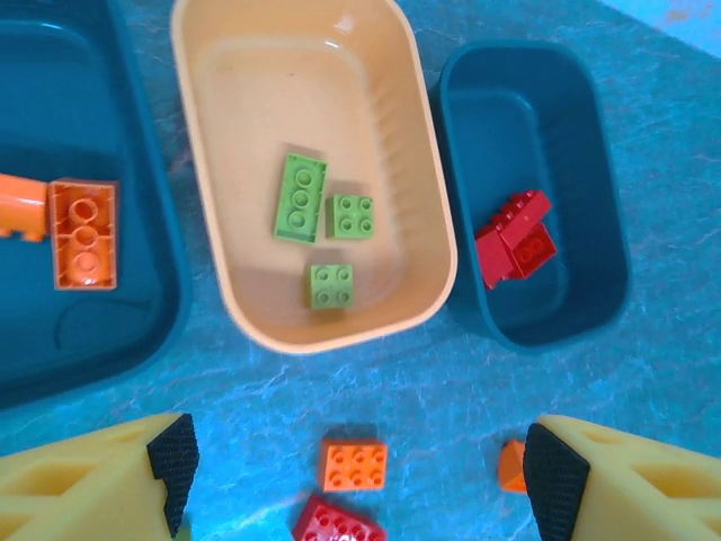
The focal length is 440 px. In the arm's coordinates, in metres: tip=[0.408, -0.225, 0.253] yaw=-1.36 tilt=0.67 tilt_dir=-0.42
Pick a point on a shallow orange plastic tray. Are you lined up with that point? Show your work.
Shallow orange plastic tray: pixel (434, 225)
Where the gripper would land if lowered vertically: (221, 345)
Gap right in the picture ≈ 0.145 m
Gap up in the picture ≈ 0.084 m
Picture right, in the arm's axes = (cos(yaw), sin(yaw)) = (cos(-1.36), sin(-1.36)) = (0.209, -0.978)
Picture up, in the arm's axes = (-sin(yaw), cos(yaw)) = (0.978, 0.209)
Move = gap right × picture right + gap up × picture up = 0.145 × (0.209, -0.978) + 0.084 × (0.978, 0.209) = (0.112, -0.124) m
New position = tip + move = (0.408, -0.225) + (0.112, -0.124) = (0.520, -0.349) m
Distance to move = √(0.112² + (-0.124)²) = 0.167 m
Lined up (within 0.02 m)? 0.167 ≥ 0.02, so no
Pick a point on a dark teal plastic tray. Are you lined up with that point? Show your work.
Dark teal plastic tray: pixel (79, 102)
Where the gripper would land if lowered vertically: (221, 345)
Gap right in the picture ≈ -0.091 m
Gap up in the picture ≈ 0.163 m
Picture right, in the arm's axes = (cos(yaw), sin(yaw)) = (cos(-1.36), sin(-1.36)) = (0.209, -0.978)
Picture up, in the arm's axes = (-sin(yaw), cos(yaw)) = (0.978, 0.209)
Move = gap right × picture right + gap up × picture up = -0.091 × (0.209, -0.978) + 0.163 × (0.978, 0.209) = (0.140, 0.123) m
New position = tip + move = (0.408, -0.225) + (0.140, 0.123) = (0.548, -0.102) m
Distance to move = √(0.140² + 0.123²) = 0.186 m
Lined up (within 0.02 m)? 0.186 ≥ 0.02, so no
